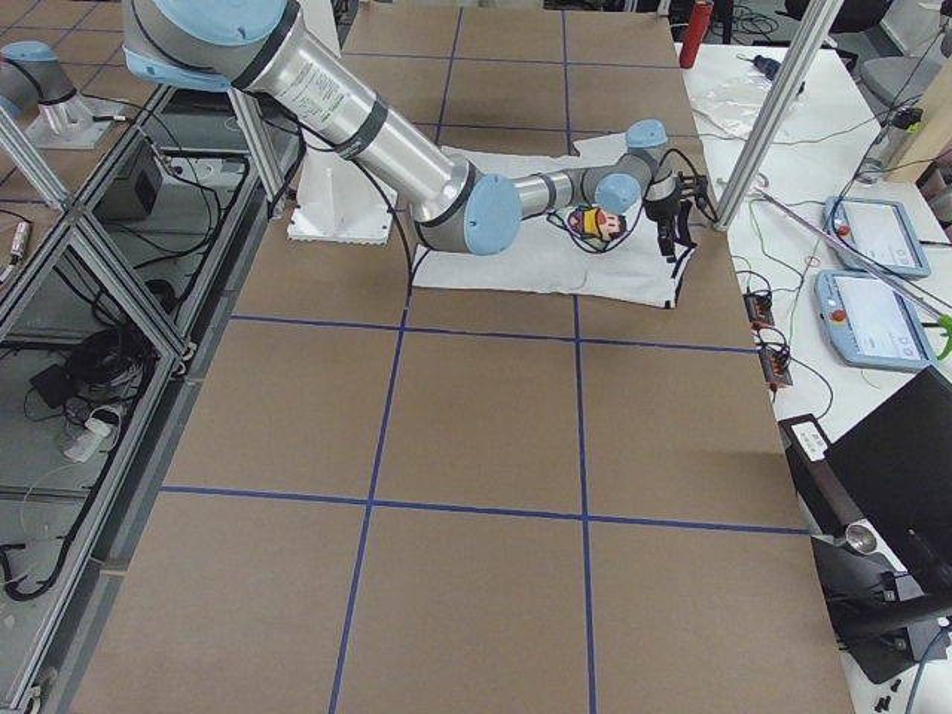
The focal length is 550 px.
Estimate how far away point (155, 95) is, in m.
1.885
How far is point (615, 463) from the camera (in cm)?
107.0
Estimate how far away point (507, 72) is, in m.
1.884
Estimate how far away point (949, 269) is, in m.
1.506
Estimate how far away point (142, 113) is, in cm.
181.8
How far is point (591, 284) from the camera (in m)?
1.310
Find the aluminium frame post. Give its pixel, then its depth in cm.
(820, 24), 101.2 cm
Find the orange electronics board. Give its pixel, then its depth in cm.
(760, 311), 138.0 cm
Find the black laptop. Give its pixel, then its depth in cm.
(893, 464), 87.8 cm
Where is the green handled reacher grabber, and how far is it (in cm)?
(946, 320), 129.0 cm
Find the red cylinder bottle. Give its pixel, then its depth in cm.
(699, 23), 197.5 cm
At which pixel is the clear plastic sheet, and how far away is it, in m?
(734, 107), 1.958 m
